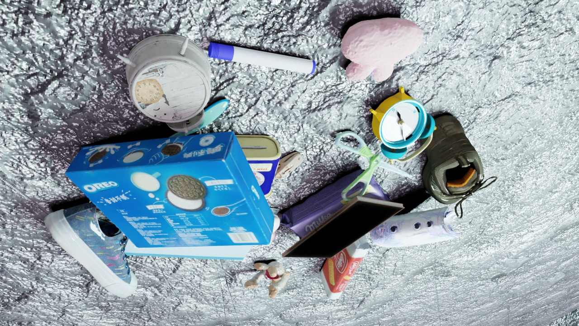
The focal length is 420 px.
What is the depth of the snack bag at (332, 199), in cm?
80.0
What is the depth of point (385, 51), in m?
0.532
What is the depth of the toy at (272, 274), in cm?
94.6
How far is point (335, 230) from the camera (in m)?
0.790
